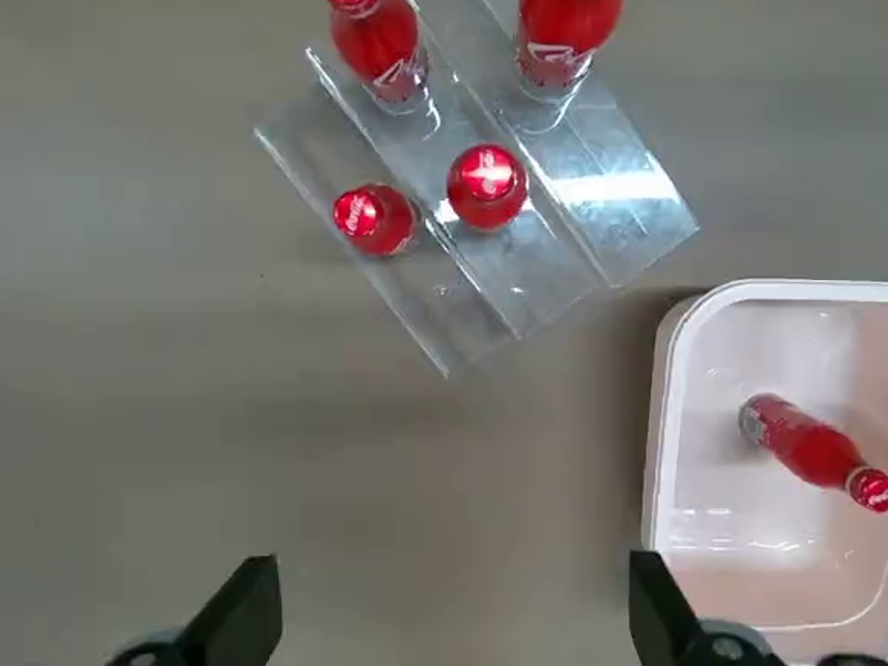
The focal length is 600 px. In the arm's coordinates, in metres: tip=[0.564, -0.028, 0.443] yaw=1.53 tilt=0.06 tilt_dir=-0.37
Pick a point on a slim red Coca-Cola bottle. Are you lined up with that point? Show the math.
Slim red Coca-Cola bottle: at (570, 17)
Spot straight below the gripper: (492, 332)
Gap right in the picture ≈ 0.044 m
Gap up in the picture ≈ 0.188 m
Picture right, in the arm's axes = (cos(yaw), sin(yaw)) = (cos(1.53), sin(1.53)) = (0.041, 0.999)
Picture up, in the arm's axes = (-sin(yaw), cos(yaw)) = (-0.999, 0.041)
Move = gap right × picture right + gap up × picture up = 0.044 × (0.041, 0.999) + 0.188 × (-0.999, 0.041) = (-0.186, 0.052) m
Goal = tip + move = (0.564, -0.028) + (-0.186, 0.052) = (0.378, 0.024) m
Distance to move = √((-0.186)² + 0.052²) = 0.193 m
Lined up (within 0.02 m)? 0.193 ≥ 0.02, so no
